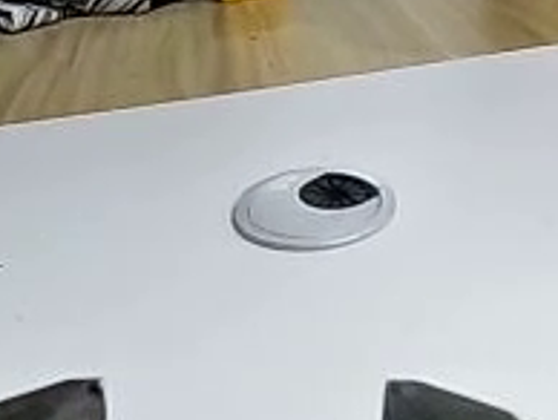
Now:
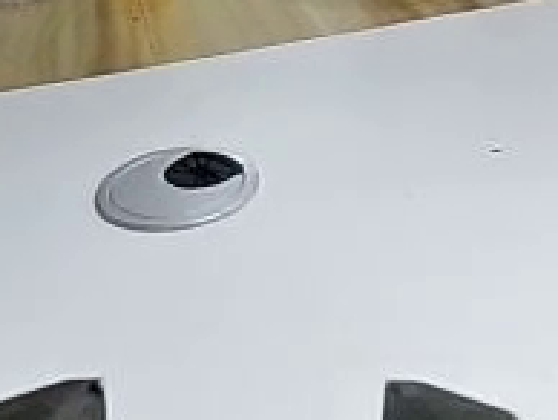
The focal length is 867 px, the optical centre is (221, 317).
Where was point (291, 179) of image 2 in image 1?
[425, 203]
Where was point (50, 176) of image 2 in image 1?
[183, 192]
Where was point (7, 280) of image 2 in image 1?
[148, 292]
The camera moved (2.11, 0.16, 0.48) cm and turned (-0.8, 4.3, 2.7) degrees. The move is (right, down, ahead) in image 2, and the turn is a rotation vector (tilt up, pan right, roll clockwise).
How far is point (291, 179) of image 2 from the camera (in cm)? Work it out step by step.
Match in image 1: (425, 203)
Lens distortion: small
With the camera's turn undone = (425, 203) rotated by (0.8, -4.3, -2.7) degrees = (352, 185)
Parallax in x = 352 − 291 = 61 px
Pixels from centre = 352 − 221 = 131 px
Depth = (focal length × move right − pixels from centre × move ahead) / parallax = (867 × 2.11 − 131 × 0.48) / 61 = (1829.37 − 62.88) / 61 = 1766.49 / 61 = 29.0 cm
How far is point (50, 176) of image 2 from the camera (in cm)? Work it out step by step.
Match in image 1: (183, 192)
Lens distortion: small
With the camera's turn undone = (183, 192) rotated by (0.8, -4.3, -2.7) degrees = (111, 182)
Parallax in x = 111 − 50 = 61 px
Pixels from centre = 111 − 221 = -110 px
Depth = (focal length × move right − pixels from centre × move ahead) / parallax = (867 × 2.11 − (-110) × 0.48) / 61 = (1829.37 − (-52.8)) / 61 = 1882.17 / 61 = 30.9 cm
